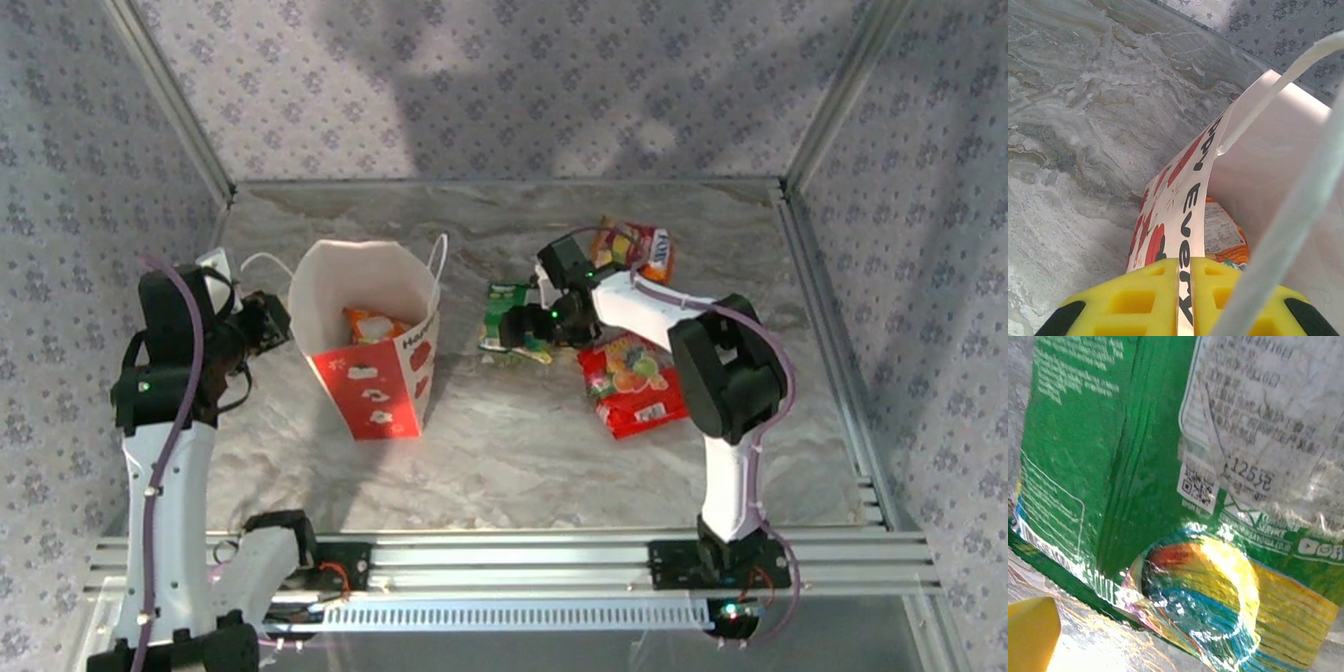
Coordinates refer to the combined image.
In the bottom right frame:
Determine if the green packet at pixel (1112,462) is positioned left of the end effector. yes
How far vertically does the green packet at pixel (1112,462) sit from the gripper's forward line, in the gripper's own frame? Estimate: 45 mm up.
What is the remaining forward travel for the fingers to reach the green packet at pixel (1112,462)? 7 mm in the pointing direction.
